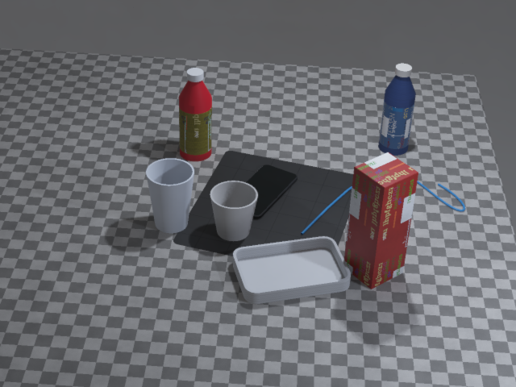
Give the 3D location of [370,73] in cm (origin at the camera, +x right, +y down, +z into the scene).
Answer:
(24.7, -26.3, 217.9)

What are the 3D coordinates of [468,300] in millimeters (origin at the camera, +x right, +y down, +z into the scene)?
(337, 171, 1587)

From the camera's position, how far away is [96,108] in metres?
2.02

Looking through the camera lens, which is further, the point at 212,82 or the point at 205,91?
the point at 212,82

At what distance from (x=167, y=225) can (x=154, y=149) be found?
26.4 centimetres

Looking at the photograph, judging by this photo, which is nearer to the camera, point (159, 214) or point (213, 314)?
point (213, 314)

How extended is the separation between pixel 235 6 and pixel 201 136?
2.40 meters

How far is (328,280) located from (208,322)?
217 millimetres

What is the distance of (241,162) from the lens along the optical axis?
6.176ft

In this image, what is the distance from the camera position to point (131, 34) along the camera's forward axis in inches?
154.29

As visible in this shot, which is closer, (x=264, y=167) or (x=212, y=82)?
(x=264, y=167)

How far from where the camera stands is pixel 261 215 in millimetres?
1741

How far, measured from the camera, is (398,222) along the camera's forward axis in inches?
61.11

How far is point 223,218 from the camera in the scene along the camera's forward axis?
1.65 m

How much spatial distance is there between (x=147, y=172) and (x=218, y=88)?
49.7 centimetres

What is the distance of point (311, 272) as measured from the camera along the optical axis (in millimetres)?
1625

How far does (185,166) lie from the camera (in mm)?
1686
